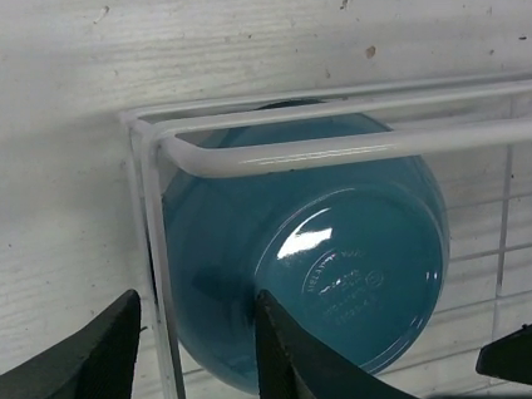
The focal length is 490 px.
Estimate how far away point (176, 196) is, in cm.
16.5
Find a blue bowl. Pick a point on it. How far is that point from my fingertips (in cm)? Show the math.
Where the fingertips would meet: at (191, 324), depth ~ 14.8 cm
Blue bowl: at (345, 240), depth ~ 15.2 cm
Forward = object depth - fingertip depth = 15.2 - 14.8 = 0.4 cm
Right of the fingertips ~ 4.8 cm
Down from the fingertips ~ -2.5 cm
Total distance = sqrt(forward**2 + right**2 + down**2) = sqrt(0.4**2 + 4.8**2 + (-2.5)**2) = 5.4 cm
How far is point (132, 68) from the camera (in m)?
0.208
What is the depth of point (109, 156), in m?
0.216
